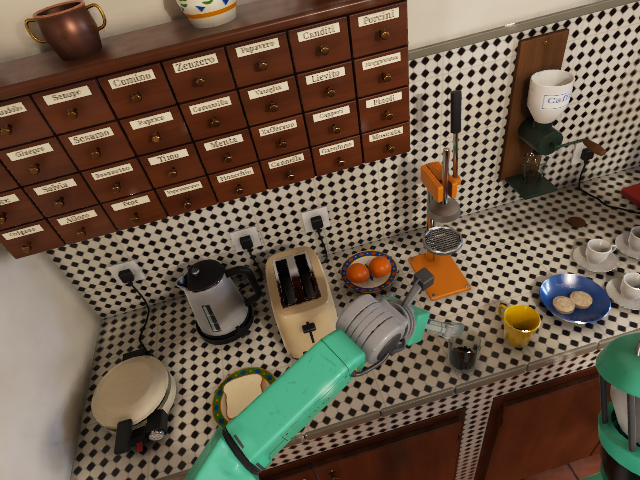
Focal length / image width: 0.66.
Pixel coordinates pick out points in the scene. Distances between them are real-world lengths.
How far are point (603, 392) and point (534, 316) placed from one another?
0.65 metres

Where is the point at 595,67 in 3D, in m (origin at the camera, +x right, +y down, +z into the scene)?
(0.804, -0.503, 1.246)

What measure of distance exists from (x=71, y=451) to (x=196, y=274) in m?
0.54

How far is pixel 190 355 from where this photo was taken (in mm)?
1267

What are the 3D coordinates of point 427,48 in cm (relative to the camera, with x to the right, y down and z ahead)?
(27.4, -48.8, 108.7)

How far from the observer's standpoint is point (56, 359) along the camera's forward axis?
113.7cm

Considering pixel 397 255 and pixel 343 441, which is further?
pixel 397 255

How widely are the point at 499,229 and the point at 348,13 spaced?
0.90 metres

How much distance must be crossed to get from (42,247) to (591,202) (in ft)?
5.43

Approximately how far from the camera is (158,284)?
54.84 inches

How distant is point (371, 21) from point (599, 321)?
957mm

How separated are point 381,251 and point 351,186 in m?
0.27

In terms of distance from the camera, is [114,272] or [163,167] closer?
[163,167]

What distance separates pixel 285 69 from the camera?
0.88m

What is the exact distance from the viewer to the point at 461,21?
107.4cm

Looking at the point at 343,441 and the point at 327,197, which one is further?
the point at 327,197

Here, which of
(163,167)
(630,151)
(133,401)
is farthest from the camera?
(630,151)

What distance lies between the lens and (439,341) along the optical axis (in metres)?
1.17

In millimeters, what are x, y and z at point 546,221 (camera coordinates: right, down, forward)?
(758, -62, 1429)

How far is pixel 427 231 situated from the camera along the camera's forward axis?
1.24 m

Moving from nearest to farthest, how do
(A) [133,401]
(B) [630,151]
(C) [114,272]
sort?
(A) [133,401] < (C) [114,272] < (B) [630,151]

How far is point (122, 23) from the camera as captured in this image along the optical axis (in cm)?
91.0

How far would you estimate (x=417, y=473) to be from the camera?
134.3cm
